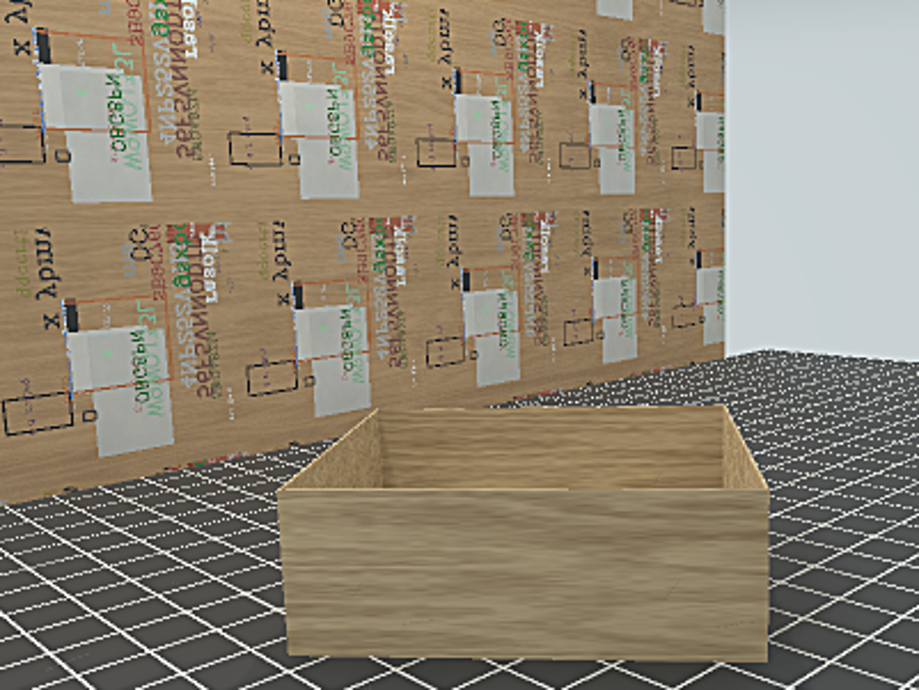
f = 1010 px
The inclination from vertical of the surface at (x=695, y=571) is 0 deg.
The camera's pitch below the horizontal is 7 deg.
